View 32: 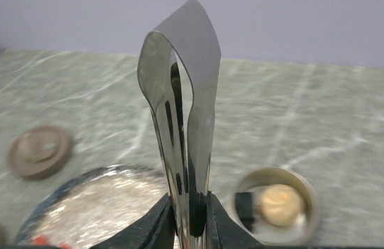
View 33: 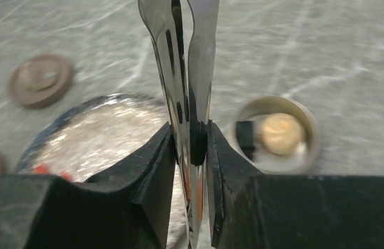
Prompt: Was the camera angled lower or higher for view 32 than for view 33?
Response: higher

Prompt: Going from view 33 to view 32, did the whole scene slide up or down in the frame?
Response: down

